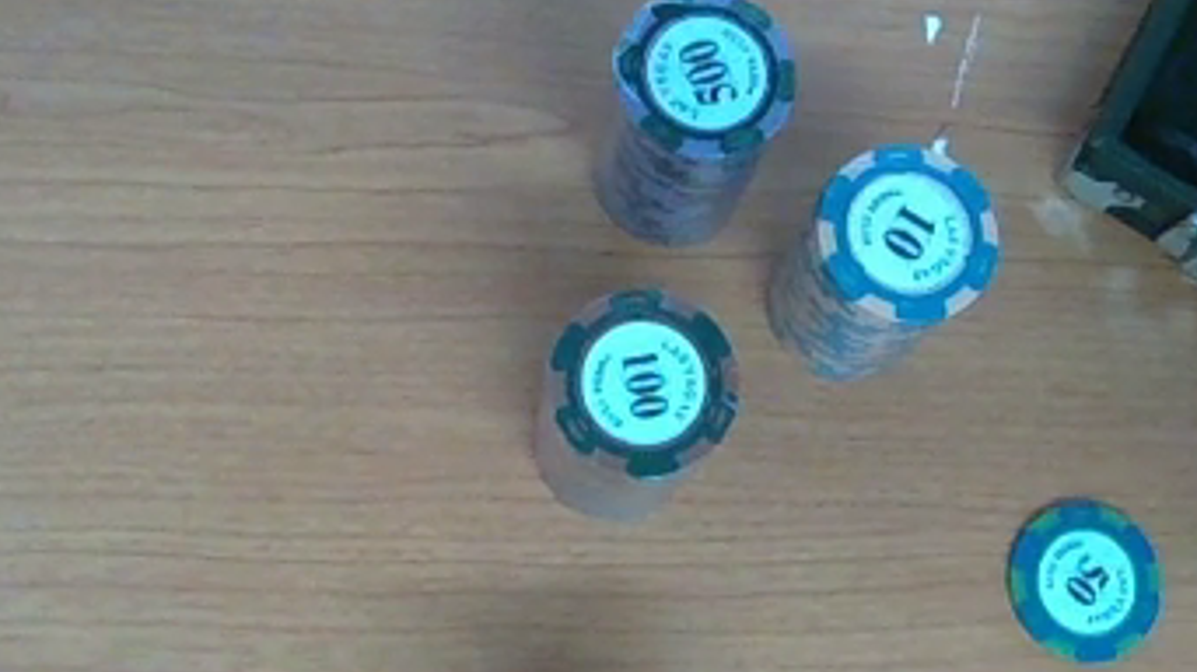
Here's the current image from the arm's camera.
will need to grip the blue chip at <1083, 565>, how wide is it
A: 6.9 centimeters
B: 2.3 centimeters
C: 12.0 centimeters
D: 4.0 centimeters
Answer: D: 4.0 centimeters
